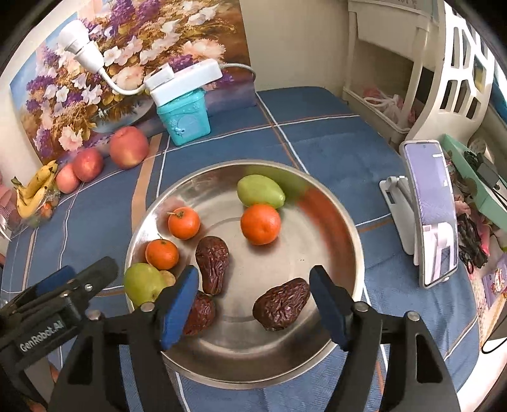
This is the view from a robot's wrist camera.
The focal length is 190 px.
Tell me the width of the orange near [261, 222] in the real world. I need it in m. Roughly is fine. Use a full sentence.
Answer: The real width of the orange near [261, 222] is roughly 0.04 metres.
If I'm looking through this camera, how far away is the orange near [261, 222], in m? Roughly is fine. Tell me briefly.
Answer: The scene depth at the orange near [261, 222] is 0.18 metres.
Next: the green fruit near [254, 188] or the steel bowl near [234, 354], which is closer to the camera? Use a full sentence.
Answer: Of the two, the green fruit near [254, 188] and the steel bowl near [234, 354], the one nearest the camera is the steel bowl.
